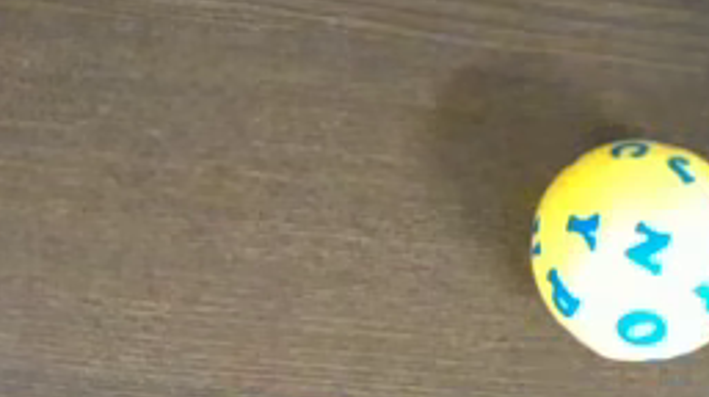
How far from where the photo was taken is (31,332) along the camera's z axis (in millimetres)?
302

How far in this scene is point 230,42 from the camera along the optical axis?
1.066ft

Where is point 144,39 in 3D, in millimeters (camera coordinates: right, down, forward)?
(-76, -58, 325)

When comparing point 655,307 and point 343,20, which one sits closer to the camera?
point 655,307

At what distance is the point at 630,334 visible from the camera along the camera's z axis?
25.5cm

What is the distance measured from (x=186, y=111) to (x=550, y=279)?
14.1 cm

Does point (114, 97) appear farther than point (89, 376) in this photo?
Yes

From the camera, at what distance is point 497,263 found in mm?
309

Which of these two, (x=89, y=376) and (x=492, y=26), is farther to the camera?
(x=492, y=26)

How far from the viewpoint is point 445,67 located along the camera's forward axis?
0.32 m

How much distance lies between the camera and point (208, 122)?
12.54 inches

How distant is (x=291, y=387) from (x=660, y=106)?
0.538ft

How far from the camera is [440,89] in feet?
1.06

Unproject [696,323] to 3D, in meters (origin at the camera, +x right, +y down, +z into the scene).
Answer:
(0.095, 0.035, 0.250)

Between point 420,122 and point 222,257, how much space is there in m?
0.08

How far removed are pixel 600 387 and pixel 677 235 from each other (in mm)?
77

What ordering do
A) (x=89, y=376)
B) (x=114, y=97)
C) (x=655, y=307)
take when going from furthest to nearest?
(x=114, y=97)
(x=89, y=376)
(x=655, y=307)

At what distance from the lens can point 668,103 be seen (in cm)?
32.2

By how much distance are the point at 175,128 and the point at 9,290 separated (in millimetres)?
79

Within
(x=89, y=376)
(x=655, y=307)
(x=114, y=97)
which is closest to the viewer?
(x=655, y=307)

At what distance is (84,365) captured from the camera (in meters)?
0.30

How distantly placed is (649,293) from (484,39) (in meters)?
0.12

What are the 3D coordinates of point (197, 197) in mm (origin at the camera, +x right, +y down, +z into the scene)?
(-55, -1, 313)
